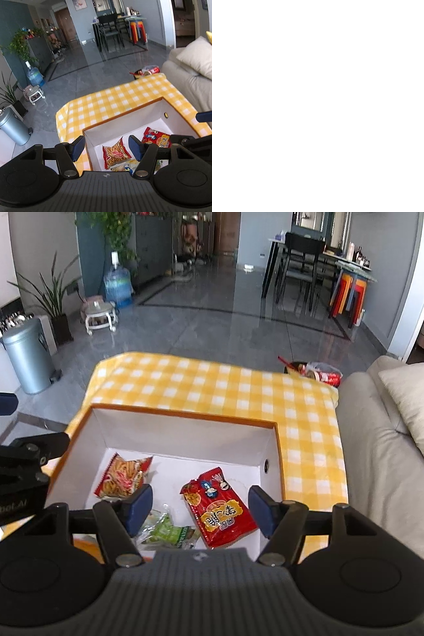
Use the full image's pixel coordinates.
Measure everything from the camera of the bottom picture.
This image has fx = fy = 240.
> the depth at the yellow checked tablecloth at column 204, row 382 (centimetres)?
About 59.7cm.
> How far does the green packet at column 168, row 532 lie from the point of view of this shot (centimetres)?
About 30.1cm.
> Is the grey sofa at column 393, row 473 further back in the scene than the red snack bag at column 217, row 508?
Yes.
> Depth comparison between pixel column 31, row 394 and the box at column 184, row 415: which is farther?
Pixel column 31, row 394.
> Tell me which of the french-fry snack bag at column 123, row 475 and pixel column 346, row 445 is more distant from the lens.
Pixel column 346, row 445.
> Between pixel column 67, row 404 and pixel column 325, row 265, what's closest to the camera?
Pixel column 67, row 404.
